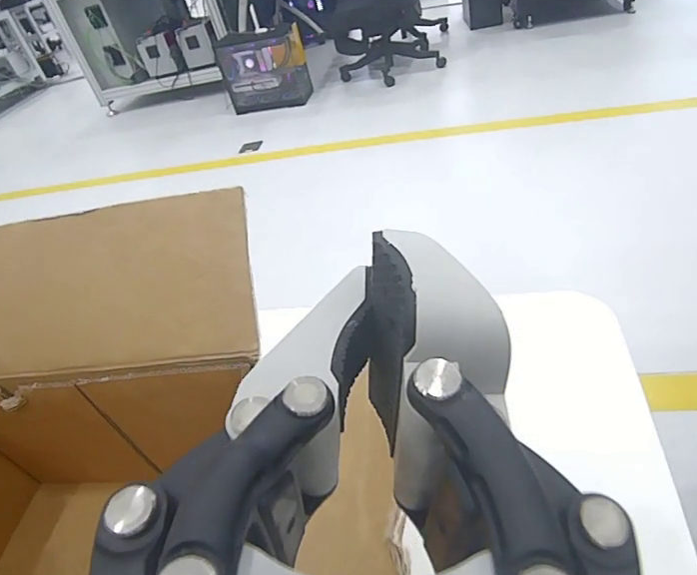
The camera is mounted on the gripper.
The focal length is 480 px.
In this photo, of the spot at pixel (186,421) and the spot at pixel (457,302), the one closer to the camera is the spot at pixel (457,302).
From the viewpoint of this photo, the spot at pixel (678,64) is 2.188 metres away.
Between the spot at pixel (67,246) and the spot at pixel (646,131), the nearer to the camera turns out to be the spot at pixel (67,246).
